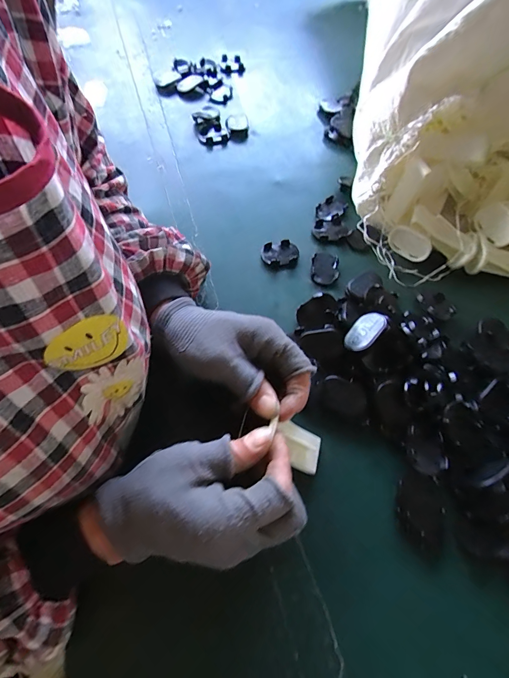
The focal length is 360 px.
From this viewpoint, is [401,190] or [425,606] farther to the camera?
[401,190]

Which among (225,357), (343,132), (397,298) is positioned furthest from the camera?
(343,132)

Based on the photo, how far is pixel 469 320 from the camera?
376mm

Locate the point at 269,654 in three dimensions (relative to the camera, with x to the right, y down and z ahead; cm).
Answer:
(1.0, 21.6, 24.6)

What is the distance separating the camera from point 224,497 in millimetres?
212

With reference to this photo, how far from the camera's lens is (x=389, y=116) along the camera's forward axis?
0.374 meters

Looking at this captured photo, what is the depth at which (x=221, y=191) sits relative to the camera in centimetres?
46.0

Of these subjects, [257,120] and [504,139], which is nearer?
[504,139]

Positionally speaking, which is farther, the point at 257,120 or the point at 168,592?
the point at 257,120

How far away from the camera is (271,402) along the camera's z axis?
0.254 meters

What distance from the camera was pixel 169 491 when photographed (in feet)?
0.702

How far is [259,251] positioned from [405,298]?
0.167 metres

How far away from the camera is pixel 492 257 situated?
0.402 m

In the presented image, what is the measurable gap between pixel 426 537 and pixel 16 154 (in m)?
0.339

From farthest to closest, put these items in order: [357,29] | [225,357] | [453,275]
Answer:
[357,29]
[453,275]
[225,357]

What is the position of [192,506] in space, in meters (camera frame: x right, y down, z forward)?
(-0.036, 0.097, 0.209)

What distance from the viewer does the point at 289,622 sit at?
9.90 inches

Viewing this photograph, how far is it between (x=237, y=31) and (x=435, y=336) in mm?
689

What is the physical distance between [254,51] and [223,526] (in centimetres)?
76.5

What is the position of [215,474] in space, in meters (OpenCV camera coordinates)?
(-0.025, 0.086, 0.228)

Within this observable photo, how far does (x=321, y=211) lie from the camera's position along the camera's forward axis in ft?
1.446

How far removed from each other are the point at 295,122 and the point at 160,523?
0.565 m

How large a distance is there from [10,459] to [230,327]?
151 millimetres
